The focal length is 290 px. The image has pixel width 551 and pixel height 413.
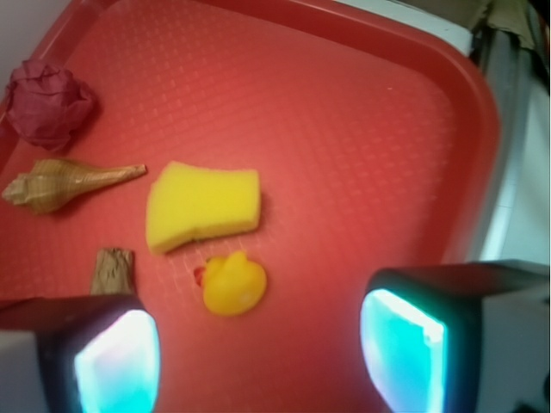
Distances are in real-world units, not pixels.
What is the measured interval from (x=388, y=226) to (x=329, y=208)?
0.03 m

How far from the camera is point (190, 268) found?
0.519ft

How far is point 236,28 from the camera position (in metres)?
0.19

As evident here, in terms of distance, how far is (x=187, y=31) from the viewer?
0.19 meters

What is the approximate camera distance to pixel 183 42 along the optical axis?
19.0 cm

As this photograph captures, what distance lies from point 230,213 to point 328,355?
0.292 feet

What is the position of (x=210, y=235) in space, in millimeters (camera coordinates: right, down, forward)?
(-26, 13, 147)

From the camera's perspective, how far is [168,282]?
15.8 centimetres

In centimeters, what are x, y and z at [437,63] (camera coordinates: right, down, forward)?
(10.6, -8.9, 16.2)

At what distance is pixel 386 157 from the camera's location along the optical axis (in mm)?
163

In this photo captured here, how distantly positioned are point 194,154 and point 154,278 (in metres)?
0.08

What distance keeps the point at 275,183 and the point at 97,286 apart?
0.11m

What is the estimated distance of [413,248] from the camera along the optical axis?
0.497ft

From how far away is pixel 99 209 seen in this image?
0.17 meters

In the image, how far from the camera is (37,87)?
5.97 inches

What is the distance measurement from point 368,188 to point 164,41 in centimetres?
16.9

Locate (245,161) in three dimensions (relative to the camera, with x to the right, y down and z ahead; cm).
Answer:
(-0.9, -2.9, 16.9)

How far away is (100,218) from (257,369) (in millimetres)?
125

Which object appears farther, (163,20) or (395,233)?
(163,20)
